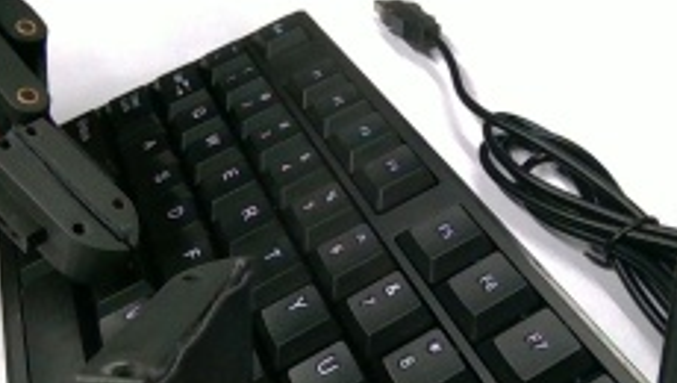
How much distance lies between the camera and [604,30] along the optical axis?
23.4 centimetres

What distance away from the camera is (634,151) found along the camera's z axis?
188 millimetres

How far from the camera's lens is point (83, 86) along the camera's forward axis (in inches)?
11.44

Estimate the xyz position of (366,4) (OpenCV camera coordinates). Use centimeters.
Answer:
(1.3, -8.1, 28.6)

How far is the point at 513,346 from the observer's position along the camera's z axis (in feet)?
0.419

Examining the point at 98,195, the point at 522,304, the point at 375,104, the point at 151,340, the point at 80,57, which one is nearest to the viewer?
the point at 151,340

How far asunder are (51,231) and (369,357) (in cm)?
8.5

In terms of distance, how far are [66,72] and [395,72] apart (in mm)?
155

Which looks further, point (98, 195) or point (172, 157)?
point (172, 157)

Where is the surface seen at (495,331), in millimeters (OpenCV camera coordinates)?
(34, 30, 135)

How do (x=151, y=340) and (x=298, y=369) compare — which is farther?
(x=298, y=369)

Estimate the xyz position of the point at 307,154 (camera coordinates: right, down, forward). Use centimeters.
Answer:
(-0.9, -1.0, 19.0)

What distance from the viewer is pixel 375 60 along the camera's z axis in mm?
256

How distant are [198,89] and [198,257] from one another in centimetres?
8.1

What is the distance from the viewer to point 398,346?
0.141m

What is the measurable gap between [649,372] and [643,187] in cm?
6.0

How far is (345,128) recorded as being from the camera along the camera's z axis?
0.632ft

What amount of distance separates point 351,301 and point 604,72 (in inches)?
5.13

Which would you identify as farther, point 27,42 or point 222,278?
point 27,42

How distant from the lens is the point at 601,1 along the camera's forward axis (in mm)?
247

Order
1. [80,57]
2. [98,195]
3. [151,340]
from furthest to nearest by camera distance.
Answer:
[80,57], [98,195], [151,340]

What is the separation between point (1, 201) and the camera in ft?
0.545

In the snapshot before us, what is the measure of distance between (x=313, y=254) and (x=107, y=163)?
9.1 cm
